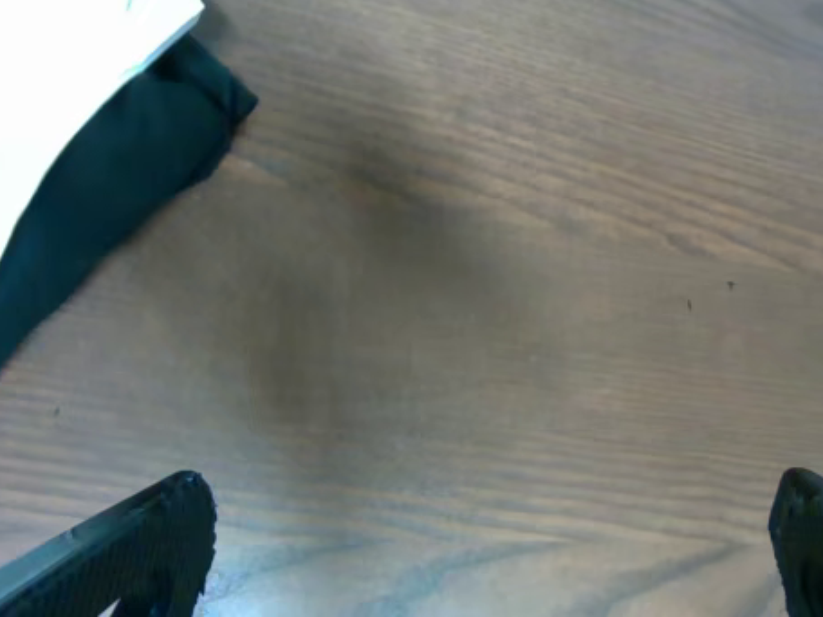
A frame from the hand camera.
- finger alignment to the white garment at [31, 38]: left: 181 millimetres / up: 62 millimetres
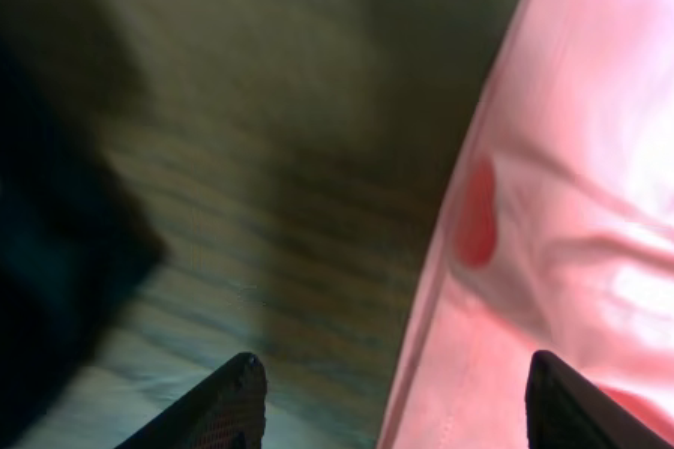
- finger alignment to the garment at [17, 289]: left: 88 millimetres / up: 3 millimetres
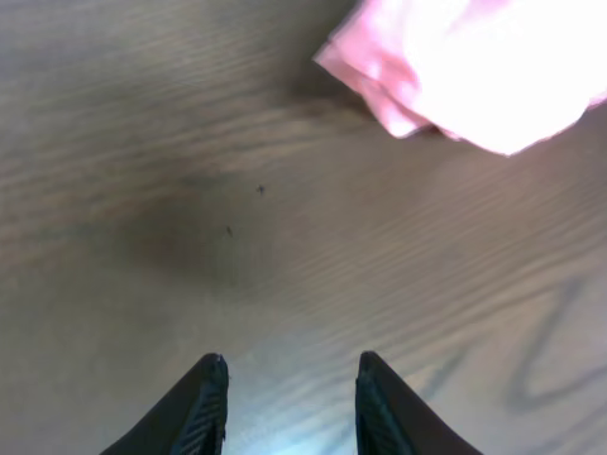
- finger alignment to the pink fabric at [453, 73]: right: 94 millimetres / up: 49 millimetres
